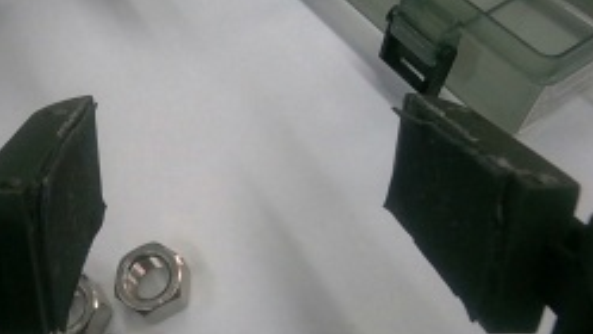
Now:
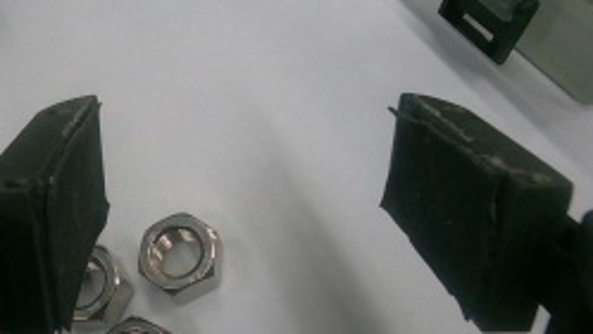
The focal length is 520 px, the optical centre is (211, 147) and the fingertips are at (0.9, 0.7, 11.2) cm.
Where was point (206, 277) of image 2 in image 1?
[172, 299]
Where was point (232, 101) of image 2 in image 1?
[199, 139]
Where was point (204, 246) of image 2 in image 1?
[172, 271]
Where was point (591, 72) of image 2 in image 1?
[509, 108]
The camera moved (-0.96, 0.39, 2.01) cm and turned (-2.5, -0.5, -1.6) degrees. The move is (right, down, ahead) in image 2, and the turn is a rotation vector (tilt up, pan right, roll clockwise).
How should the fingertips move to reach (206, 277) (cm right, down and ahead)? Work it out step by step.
Same point in image 1: (172, 299)
Lens distortion: small
Without the rotation = (172, 299) rotated by (2.5, 0.5, 1.6) degrees = (173, 274)
Disparity in x = 173 - 206 = -33 px
Pixels from centre = 173 - 211 = -38 px
Depth = (focal length * move right - pixels from centre * move ahead) / disparity = (520 * (-0.96) - (-38) * 2.01) / (-33) = (-499.2 - (-76.38)) / (-33) = -422.82 / (-33) = 12.8 cm
Right of the camera = (x - centre x) * depth / focal length = (206 - 211) * 12.8 / 520 = -0.1 cm
Down from the camera = (y - centre y) * depth / focal length = (277 - 147) * 12.8 / 520 = 3.2 cm
From the fingertips = (right, down, depth) - fingertips = (-0.1, 3.2, 12.8) - (0.9, 0.7, 11.2) = (-1.0, 2.5, 1.6) cm
Between the fingers? no
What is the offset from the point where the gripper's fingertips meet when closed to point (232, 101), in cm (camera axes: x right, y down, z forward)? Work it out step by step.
Same point in image 1: (199, 139)
Lens distortion: small
Without the rotation = (199, 139) rotated by (2.5, 0.5, 1.6) degrees = (204, 116)
Disparity in x = 204 - 232 = -28 px
Pixels from centre = 204 - 211 = -7 px
Depth = (focal length * move right - pixels from centre * move ahead) / disparity = (520 * (-0.96) - (-7) * 2.01) / (-28) = (-499.2 - (-14.07)) / (-28) = -485.13 / (-28) = 17.3 cm
Right of the camera = (x - centre x) * depth / focal length = (232 - 211) * 17.3 / 520 = 0.7 cm
Down from the camera = (y - centre y) * depth / focal length = (101 - 147) * 17.3 / 520 = -1.5 cm
From the fingertips = (right, down, depth) - fingertips = (0.7, -1.5, 17.3) - (0.9, 0.7, 11.2) = (-0.2, -2.2, 6.1) cm
Between the fingers? no
